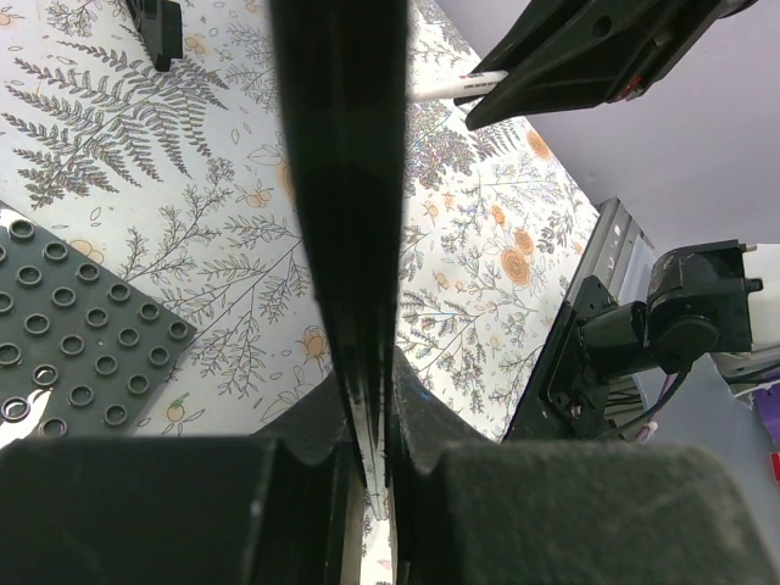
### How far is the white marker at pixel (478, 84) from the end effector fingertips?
Approx. 16.7 cm.

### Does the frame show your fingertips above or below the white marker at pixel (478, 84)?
Below.

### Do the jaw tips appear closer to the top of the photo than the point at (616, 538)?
Yes.

